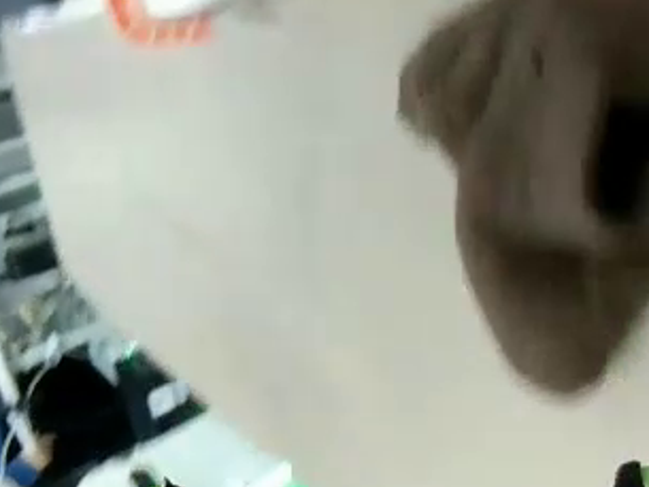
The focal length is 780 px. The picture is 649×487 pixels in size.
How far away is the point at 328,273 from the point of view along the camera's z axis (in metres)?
0.397

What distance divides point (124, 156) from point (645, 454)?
1.364ft

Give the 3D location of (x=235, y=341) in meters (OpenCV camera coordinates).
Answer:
(-0.060, 0.066, 0.519)

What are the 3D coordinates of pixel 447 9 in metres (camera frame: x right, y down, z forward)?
(0.045, -0.084, 0.270)

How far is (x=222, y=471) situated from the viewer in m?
0.746

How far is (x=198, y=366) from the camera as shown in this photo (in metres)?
0.593

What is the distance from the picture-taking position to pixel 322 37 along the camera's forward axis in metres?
0.331

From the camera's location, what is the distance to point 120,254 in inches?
25.29

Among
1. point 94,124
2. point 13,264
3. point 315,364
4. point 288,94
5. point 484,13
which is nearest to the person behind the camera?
point 484,13

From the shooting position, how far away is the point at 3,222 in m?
2.016

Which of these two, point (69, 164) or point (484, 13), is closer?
point (484, 13)

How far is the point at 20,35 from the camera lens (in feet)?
2.132

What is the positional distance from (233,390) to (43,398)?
1.923m

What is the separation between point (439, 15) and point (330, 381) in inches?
9.16

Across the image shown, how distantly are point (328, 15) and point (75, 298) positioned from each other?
2.138 meters

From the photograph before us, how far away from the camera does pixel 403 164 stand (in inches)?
12.64

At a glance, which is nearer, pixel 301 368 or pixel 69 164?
pixel 301 368

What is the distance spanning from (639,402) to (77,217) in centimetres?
56.8

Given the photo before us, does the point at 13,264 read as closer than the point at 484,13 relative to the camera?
No

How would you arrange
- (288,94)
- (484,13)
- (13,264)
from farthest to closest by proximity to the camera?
(13,264)
(288,94)
(484,13)

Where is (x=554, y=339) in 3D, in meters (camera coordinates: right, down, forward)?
(0.073, 0.030, 0.237)

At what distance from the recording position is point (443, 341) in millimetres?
344

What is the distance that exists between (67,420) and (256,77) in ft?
6.986
